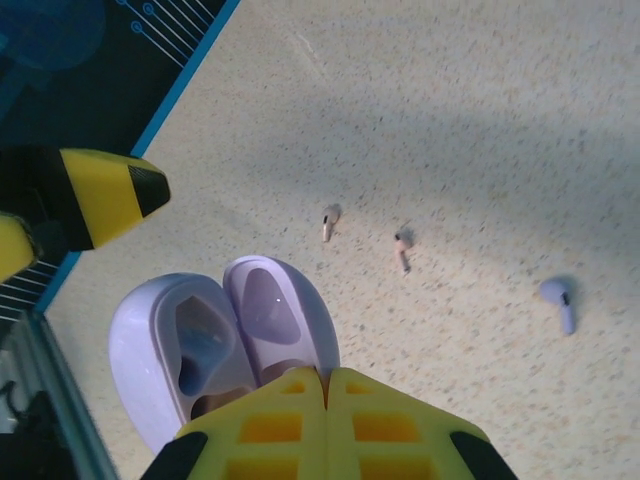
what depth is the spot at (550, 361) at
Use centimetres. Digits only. 22.6
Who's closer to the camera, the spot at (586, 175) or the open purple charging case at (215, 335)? open purple charging case at (215, 335)
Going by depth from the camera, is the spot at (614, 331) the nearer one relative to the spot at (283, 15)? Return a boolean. true
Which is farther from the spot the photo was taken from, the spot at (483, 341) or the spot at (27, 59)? spot at (27, 59)
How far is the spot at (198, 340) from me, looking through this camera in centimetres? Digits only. 8.6
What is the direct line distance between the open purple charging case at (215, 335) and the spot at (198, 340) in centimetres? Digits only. 0.4
